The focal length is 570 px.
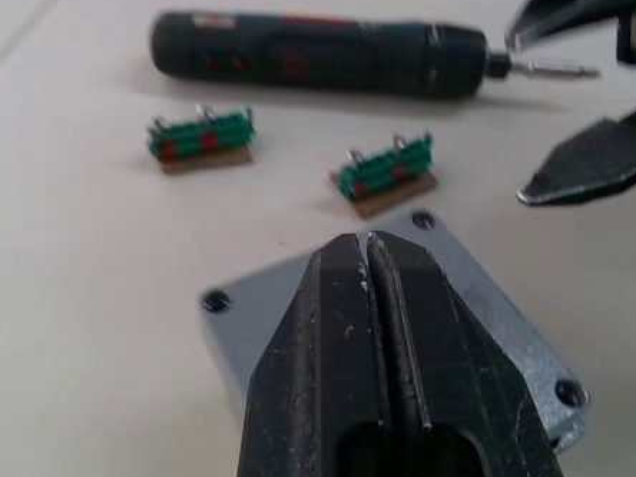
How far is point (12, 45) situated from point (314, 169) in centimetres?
18.7

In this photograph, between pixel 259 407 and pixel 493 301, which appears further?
pixel 493 301

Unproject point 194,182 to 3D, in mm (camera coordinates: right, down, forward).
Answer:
(-55, -25, 249)

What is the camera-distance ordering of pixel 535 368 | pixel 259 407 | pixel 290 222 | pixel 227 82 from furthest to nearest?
pixel 227 82 → pixel 290 222 → pixel 535 368 → pixel 259 407

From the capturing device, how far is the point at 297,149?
268 mm

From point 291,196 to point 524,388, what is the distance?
191 mm

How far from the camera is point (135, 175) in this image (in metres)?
0.248

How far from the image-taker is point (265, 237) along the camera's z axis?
23.4 cm

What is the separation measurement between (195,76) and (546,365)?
0.214 m

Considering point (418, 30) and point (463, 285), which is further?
point (418, 30)

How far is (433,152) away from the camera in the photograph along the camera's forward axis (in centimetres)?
27.7

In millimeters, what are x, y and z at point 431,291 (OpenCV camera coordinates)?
(15, 7, 73)

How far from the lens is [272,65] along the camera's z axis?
274mm

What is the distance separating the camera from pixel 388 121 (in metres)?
0.288

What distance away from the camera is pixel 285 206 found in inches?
9.66

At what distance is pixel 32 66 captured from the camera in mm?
290

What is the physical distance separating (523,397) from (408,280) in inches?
0.77

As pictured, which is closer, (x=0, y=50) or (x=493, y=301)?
(x=493, y=301)

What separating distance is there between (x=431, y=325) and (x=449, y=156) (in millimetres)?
220

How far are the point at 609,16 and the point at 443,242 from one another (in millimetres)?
75

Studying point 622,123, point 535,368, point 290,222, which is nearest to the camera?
point 535,368

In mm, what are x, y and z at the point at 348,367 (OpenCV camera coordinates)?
(3, 14, 63)

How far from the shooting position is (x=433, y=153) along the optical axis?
10.86 inches
